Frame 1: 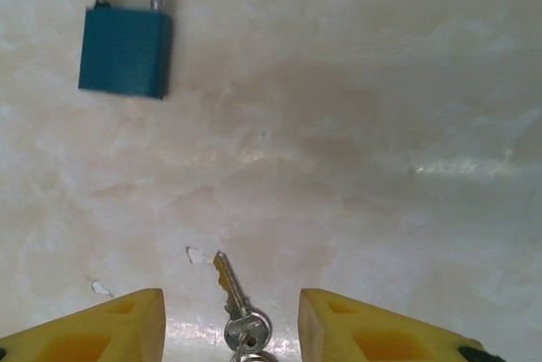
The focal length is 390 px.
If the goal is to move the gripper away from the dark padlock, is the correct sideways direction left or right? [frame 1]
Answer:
right
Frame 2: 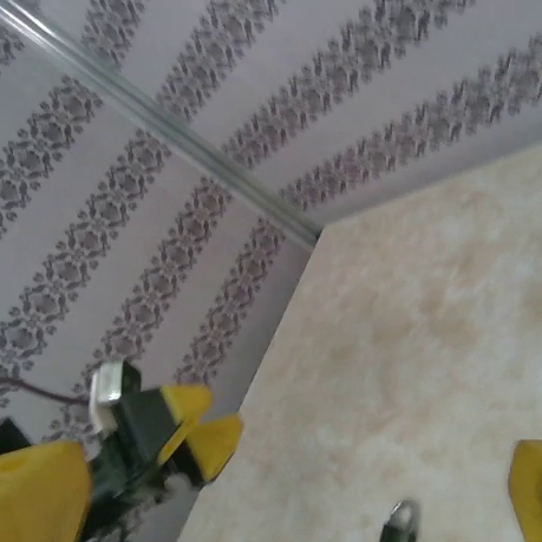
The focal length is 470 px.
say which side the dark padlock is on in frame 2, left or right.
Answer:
right
